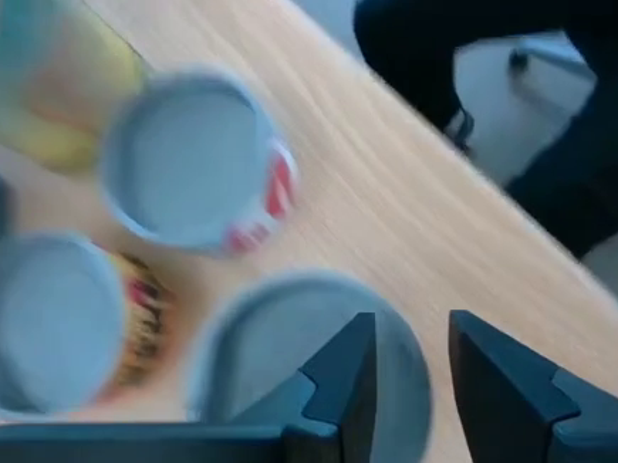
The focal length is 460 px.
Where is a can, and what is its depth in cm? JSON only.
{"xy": [198, 169], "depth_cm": 16.6}
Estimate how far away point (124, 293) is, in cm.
15.5
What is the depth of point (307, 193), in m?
0.181
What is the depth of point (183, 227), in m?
0.162
